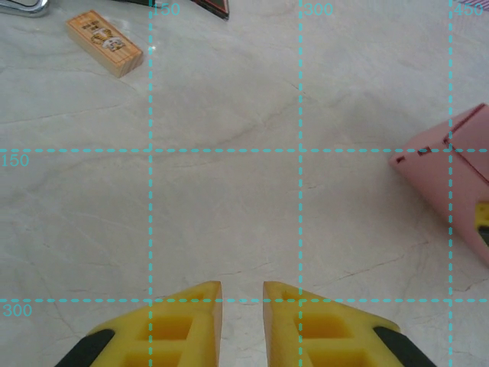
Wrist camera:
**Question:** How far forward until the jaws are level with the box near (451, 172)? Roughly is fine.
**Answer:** 0.15 metres

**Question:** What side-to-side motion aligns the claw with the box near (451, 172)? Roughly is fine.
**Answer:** right: 0.17 metres

